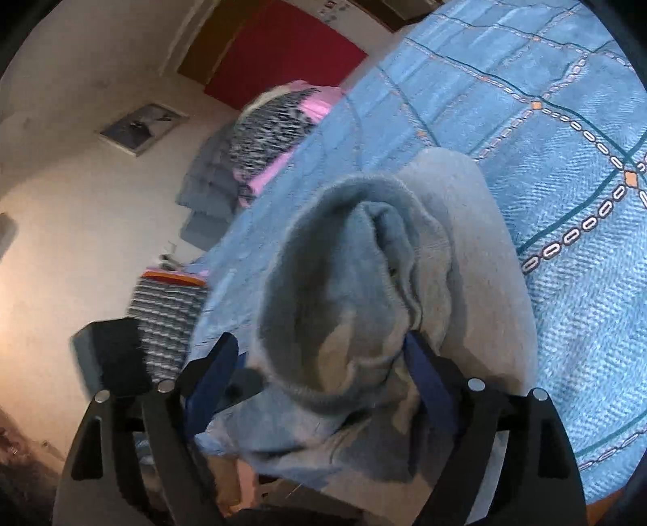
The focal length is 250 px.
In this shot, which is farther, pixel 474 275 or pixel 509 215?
pixel 509 215

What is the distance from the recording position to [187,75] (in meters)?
2.56

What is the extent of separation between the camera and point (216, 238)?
1.58m

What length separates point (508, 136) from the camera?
0.435 ft

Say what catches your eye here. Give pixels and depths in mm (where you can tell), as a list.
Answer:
- pants (356, 283)
- striped cloth (170, 312): 879 mm

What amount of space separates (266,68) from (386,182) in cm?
373.4

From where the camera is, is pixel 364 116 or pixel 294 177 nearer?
pixel 364 116

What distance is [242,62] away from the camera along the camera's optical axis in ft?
8.12

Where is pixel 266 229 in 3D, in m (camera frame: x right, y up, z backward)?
(-0.143, 0.099, -0.652)

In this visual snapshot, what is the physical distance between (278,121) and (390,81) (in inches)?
29.77

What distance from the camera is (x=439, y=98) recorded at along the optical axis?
25.2 centimetres

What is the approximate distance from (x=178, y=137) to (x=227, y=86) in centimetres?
152.0

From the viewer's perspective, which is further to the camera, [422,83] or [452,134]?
[422,83]

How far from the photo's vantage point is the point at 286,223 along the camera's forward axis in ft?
1.75

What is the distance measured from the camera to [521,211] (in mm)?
114

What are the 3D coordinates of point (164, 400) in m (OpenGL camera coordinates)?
(-0.052, -0.044, -0.062)

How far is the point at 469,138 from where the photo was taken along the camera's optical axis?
0.18 meters

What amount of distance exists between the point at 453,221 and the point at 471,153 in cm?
12.5
